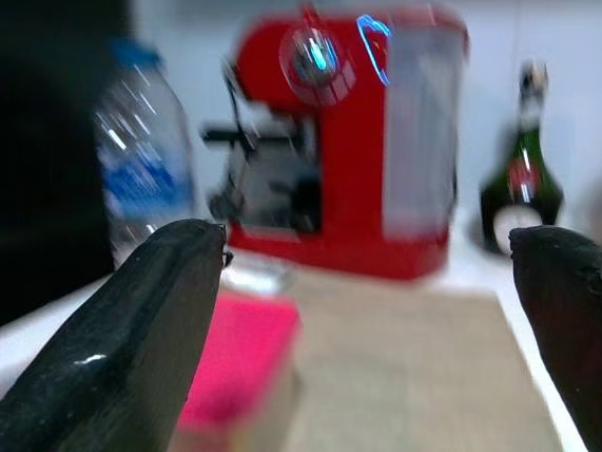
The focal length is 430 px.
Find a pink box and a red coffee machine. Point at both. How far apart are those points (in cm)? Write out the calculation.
Pink box: at (237, 362), depth ≈ 17.9 cm
Red coffee machine: at (348, 135), depth ≈ 42.9 cm
Offset across the image ≈ 14.0 cm
Depth offset = 42.9 − 17.9 = 25.0 cm
Distance = √(offset across the image² + depth offset²) = √(14.0² + 25.0²) = 28.7 cm
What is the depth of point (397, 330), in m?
0.356
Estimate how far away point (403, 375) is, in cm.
29.1
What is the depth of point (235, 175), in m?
0.533
